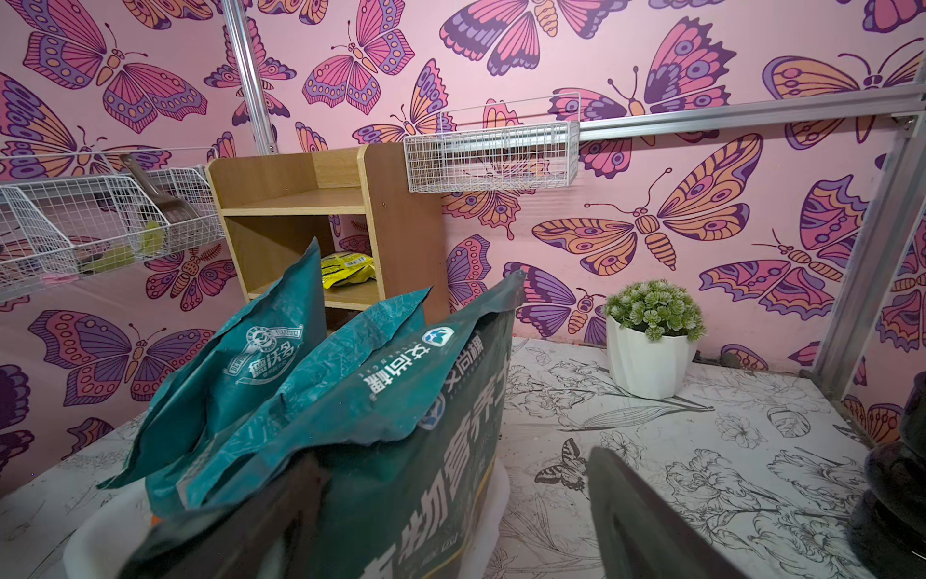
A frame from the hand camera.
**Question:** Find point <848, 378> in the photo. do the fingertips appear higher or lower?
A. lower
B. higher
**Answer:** A.

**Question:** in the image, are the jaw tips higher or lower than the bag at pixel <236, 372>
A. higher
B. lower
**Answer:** B.

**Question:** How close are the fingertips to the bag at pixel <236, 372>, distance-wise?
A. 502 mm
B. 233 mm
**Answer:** B.

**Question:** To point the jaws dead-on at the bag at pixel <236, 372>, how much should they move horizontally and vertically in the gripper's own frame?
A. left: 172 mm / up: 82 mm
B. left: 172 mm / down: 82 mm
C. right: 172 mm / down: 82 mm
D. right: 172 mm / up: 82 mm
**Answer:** B.

